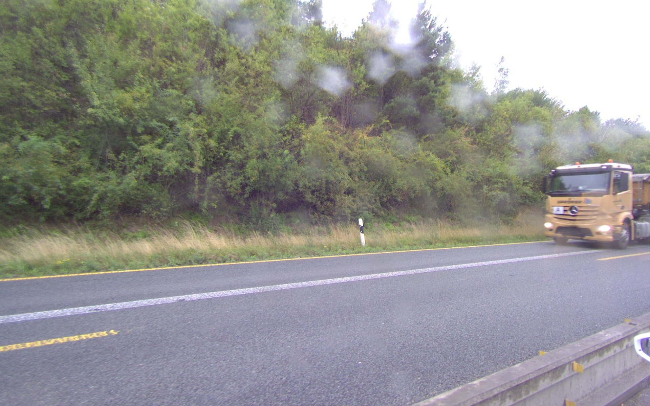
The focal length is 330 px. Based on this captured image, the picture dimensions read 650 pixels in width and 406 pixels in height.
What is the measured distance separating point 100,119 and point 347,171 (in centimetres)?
952

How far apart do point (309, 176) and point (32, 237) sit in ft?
27.3

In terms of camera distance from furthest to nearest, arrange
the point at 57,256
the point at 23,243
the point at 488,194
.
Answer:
the point at 488,194, the point at 23,243, the point at 57,256

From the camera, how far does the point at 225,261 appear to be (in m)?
8.06

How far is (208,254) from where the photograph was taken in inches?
333

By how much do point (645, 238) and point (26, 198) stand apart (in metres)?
24.8

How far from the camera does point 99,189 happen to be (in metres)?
9.58

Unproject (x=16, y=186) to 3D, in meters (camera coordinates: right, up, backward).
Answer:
(-7.88, 0.47, -8.45)

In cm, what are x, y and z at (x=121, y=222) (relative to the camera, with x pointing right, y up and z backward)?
(-642, -52, -1040)

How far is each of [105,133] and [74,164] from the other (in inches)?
88.8

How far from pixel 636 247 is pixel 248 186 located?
14.6 meters

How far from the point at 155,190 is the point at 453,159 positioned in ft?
49.3

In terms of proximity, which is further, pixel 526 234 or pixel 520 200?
pixel 520 200

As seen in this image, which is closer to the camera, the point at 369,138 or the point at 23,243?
the point at 23,243

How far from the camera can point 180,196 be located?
1243 cm

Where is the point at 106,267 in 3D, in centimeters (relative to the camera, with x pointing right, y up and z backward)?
(-478, -128, -722)

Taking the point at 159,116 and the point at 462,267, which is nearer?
the point at 462,267

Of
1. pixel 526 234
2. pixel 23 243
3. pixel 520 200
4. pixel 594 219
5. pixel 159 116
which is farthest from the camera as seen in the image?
pixel 520 200

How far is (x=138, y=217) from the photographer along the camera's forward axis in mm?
10849

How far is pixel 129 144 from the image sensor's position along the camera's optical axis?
37.1 feet

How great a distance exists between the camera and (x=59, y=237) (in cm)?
880

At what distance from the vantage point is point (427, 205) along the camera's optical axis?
1803 cm

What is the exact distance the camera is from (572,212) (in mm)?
14293
